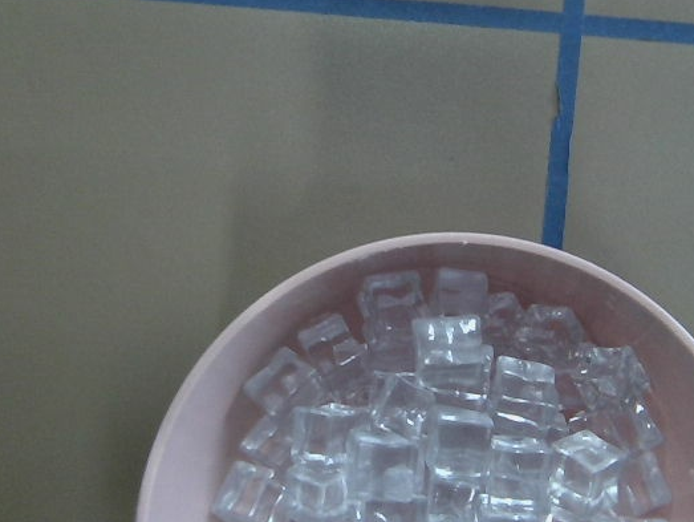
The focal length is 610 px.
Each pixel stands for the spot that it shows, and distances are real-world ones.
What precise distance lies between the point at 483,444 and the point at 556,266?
7.6 cm

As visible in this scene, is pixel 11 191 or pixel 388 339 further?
pixel 11 191

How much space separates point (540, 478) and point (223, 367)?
12.5cm

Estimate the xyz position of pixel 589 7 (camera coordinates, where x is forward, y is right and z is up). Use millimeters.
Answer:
(288, 115, 121)

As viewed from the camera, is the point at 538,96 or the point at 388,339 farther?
the point at 538,96

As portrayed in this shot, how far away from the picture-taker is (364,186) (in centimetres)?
29.2

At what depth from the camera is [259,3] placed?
29.6 cm

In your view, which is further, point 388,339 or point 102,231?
point 102,231

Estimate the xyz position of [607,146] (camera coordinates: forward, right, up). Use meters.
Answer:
(0.287, 0.123, 0.054)

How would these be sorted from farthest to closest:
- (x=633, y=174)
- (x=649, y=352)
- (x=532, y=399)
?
(x=633, y=174) > (x=532, y=399) > (x=649, y=352)

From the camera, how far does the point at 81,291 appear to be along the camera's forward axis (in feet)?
0.980

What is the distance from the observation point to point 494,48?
0.951ft

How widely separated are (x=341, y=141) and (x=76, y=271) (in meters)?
0.141

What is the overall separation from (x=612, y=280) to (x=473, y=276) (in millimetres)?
56

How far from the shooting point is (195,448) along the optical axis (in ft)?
0.723

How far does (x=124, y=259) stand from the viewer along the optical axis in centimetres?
29.8

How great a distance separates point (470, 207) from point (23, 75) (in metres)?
0.223

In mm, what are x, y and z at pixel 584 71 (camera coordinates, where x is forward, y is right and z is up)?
(288, 113, 90)

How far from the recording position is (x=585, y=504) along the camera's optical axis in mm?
221

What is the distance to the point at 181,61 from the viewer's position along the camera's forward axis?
0.298 m

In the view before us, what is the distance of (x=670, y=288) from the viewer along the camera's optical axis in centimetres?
28.4

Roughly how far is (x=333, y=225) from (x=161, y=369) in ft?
0.352

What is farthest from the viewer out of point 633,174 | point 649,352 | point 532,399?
point 633,174
